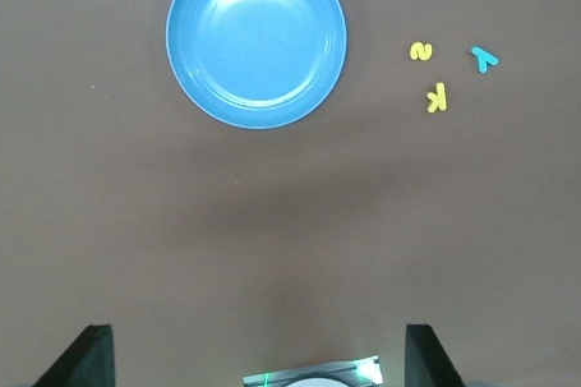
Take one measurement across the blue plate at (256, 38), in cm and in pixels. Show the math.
True size ≈ 19.8 cm
Edge pixels: (166, 37), (346, 37)
Apparent size = 346 − 166 = 180 px
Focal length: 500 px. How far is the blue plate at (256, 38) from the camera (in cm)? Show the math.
Depth = focal length × true size / apparent size = 500 × 19.8 / 180 = 55.0 cm
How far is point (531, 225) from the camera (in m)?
0.64
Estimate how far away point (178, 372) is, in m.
0.69
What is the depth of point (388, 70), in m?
0.58
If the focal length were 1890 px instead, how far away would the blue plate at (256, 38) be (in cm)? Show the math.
Depth = focal length × true size / apparent size = 1890 × 19.8 / 180 = 207.9 cm
